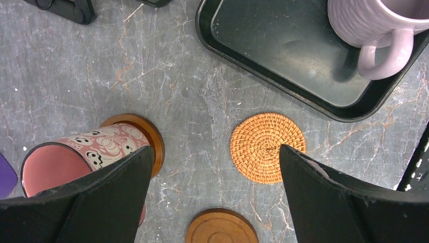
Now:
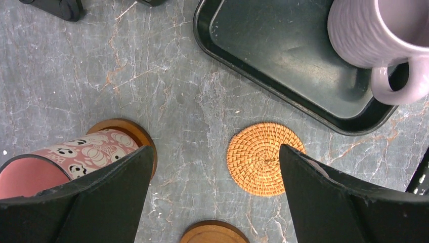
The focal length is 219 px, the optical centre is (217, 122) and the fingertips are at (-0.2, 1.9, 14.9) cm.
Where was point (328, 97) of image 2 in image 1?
[324, 87]
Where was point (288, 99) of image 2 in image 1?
[287, 90]
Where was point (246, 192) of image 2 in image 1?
[249, 180]
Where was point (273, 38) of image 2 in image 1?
[271, 33]
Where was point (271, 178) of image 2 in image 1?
[273, 166]
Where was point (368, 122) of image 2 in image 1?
[363, 109]
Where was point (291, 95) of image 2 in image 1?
[289, 86]
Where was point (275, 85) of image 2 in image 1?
[274, 77]
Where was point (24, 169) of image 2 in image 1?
[46, 156]
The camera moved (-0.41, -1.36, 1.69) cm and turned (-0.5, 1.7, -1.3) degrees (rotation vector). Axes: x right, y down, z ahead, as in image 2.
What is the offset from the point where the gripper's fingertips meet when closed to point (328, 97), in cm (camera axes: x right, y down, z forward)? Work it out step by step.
In image 1: (324, 87)
Lens distortion: small, but there's too little parallax to triangulate reliably
Depth by eye ≈ 25.9 cm
Right of the camera = (x − centre x) × depth / focal length = (328 − 217) × 25.9 / 219 = 13.1 cm
Down from the camera = (y − centre y) × depth / focal length = (97 − 122) × 25.9 / 219 = -3.0 cm
Offset = (right, down, depth) − fingertips = (13.1, -3.0, 25.9) − (-0.2, 1.9, 14.9) = (13.3, -4.9, 11.0) cm
Between the fingers? no
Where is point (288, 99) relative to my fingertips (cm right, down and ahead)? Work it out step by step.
In image 1: (287, 90)
Lens distortion: small
With the camera's turn undone = (287, 90) rotated by (0.5, -1.7, 1.3) degrees = (281, 90)
Shift in y = 90 − 99 = -9 px, too small to triangulate
Depth by eye ≈ 24.4 cm
Right of the camera = (x − centre x) × depth / focal length = (288 − 217) × 24.4 / 219 = 7.9 cm
Down from the camera = (y − centre y) × depth / focal length = (99 − 122) × 24.4 / 219 = -2.6 cm
Offset = (right, down, depth) − fingertips = (7.9, -2.6, 24.4) − (-0.2, 1.9, 14.9) = (8.1, -4.5, 9.5) cm
Between the fingers? no
